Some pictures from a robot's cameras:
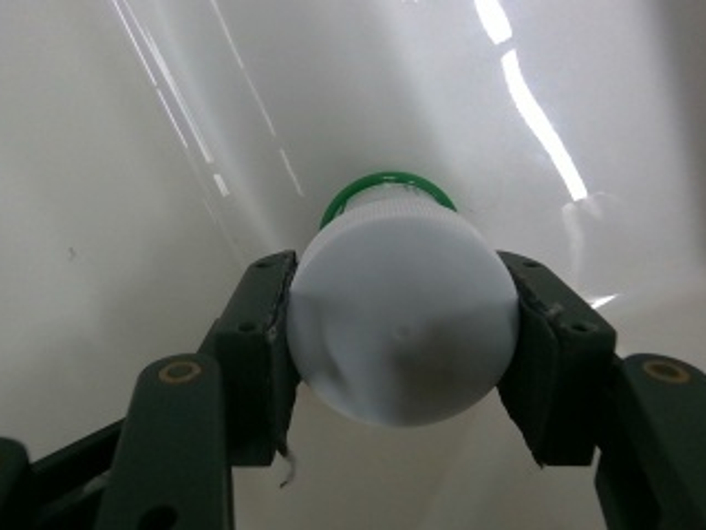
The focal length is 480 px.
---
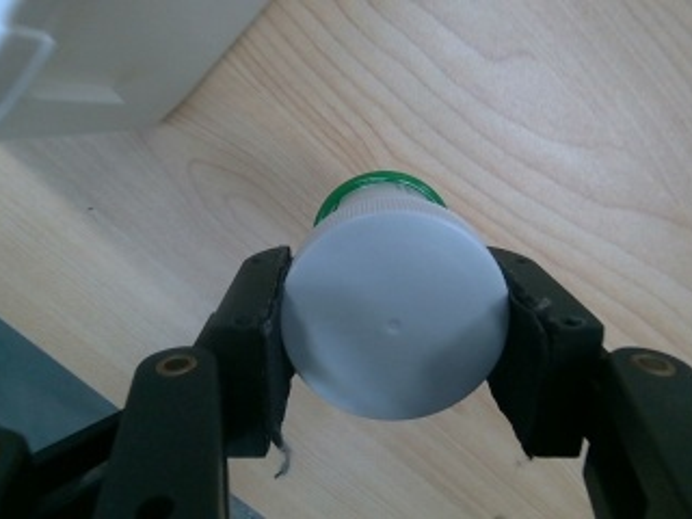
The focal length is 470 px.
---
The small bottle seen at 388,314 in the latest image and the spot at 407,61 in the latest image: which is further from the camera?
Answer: Looks like the spot at 407,61 in the latest image.
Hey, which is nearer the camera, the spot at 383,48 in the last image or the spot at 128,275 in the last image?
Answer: The spot at 383,48 in the last image, it seems.
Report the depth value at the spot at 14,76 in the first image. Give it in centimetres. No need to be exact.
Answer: Approximately 9 cm.
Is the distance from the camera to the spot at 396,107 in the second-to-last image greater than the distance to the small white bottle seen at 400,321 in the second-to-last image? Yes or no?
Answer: yes
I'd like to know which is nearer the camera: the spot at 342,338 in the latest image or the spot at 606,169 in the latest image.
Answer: Going with the spot at 342,338 in the latest image.
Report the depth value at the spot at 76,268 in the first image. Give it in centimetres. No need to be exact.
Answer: I'd estimate 9 cm.
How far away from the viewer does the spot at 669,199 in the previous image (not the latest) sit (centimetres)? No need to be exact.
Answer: That's 14 cm.
